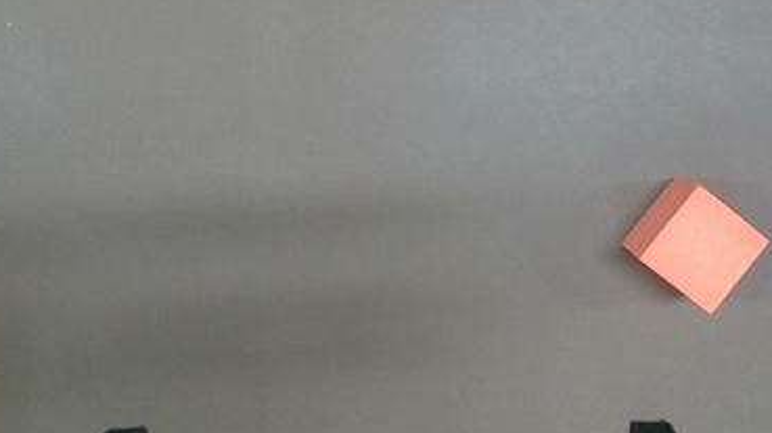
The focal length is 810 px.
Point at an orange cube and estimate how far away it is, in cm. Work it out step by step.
Position in the image: (695, 245)
Edge pixels: (650, 207), (740, 278)
Apparent span = √((740 − 650)² + (278 − 207)²) = 115 px
True span ≈ 7.5 cm
Depth = focal length × true span / apparent span = 810 × 7.5 / 115 = 52.8 cm
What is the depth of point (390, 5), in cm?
57.7
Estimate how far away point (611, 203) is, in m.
0.579
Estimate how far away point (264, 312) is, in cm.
58.6
